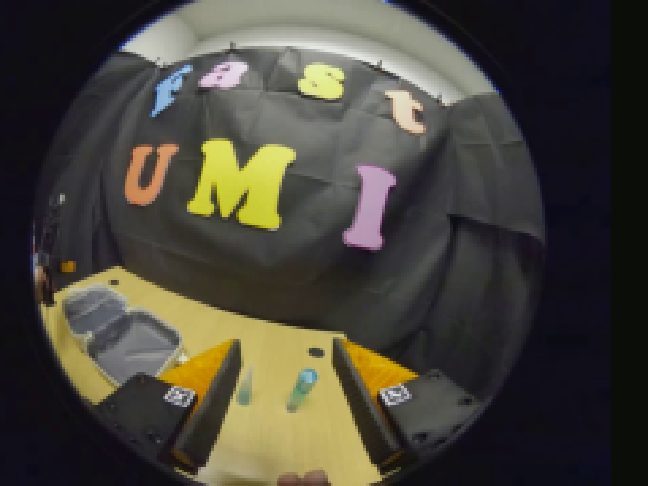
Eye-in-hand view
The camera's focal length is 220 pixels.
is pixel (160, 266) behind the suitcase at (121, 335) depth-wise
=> yes
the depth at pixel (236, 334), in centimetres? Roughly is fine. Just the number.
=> 58
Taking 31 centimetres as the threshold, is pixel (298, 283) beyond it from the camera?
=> yes
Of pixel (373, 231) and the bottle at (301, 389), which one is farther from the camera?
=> pixel (373, 231)
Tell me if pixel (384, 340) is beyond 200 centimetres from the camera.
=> no
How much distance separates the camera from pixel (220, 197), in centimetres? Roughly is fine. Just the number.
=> 65
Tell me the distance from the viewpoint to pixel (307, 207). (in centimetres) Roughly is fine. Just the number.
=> 69
